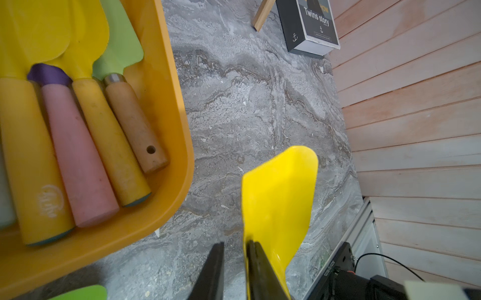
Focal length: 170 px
> From this vantage point, how far off is the storage box seen at (306, 17)?
[A] 9.9 centimetres
[B] 33.5 centimetres
[C] 18.2 centimetres
[B]
> how long is the wooden handle seen at (121, 94)
[A] 8.0 centimetres
[B] 5.2 centimetres
[C] 3.4 centimetres
[A]
